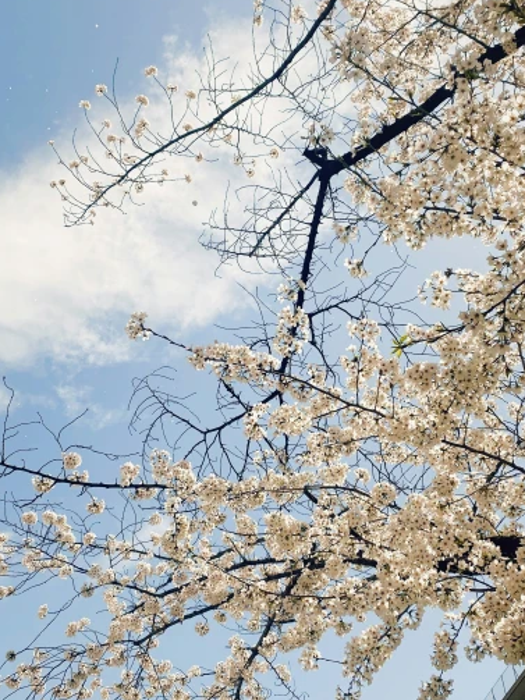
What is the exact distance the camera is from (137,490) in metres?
6.01

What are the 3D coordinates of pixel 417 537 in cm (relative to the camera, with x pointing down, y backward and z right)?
(137, -455, 113)

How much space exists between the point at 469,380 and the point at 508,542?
2200 millimetres

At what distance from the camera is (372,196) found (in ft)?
14.6

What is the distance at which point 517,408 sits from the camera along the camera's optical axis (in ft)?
20.3

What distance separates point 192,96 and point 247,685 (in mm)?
5954

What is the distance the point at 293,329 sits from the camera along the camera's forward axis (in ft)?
17.4

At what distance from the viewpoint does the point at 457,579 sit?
15.9ft

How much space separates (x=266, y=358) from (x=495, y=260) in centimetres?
239

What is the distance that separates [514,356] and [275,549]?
2716 mm

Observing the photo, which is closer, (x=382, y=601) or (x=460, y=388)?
(x=460, y=388)

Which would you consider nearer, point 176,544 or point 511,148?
point 511,148

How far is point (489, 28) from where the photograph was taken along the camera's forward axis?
314 cm

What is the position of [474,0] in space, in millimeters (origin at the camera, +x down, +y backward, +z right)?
(-2358, -4329, 1433)

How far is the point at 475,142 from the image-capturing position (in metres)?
3.31

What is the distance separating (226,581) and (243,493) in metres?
1.31

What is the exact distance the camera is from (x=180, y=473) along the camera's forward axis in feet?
20.2

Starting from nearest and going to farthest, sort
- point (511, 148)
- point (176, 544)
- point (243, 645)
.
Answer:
point (511, 148)
point (176, 544)
point (243, 645)

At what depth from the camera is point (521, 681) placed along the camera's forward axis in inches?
961

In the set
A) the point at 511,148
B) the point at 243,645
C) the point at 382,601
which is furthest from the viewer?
the point at 243,645

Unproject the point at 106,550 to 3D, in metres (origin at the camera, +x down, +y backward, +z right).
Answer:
(2.04, -6.40, -1.58)

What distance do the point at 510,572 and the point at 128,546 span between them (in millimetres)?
3841

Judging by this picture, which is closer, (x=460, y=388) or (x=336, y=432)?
(x=460, y=388)
